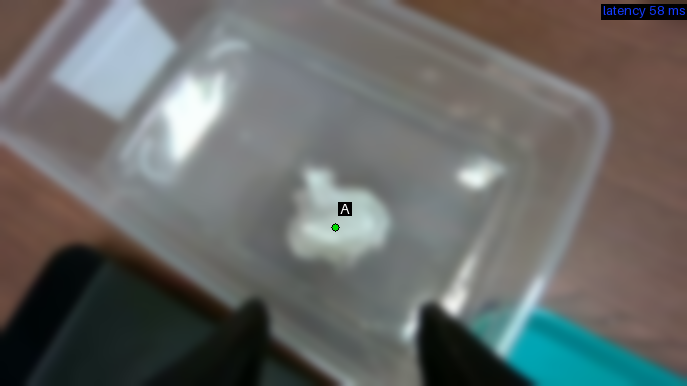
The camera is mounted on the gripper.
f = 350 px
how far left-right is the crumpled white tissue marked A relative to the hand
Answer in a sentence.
To be in line with the crumpled white tissue marked A, the fingertips should slide 0.6 centimeters left.
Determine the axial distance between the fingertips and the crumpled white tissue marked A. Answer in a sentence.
In the gripper's forward direction, the gap from the tips to the crumpled white tissue marked A measures 14.6 centimeters.
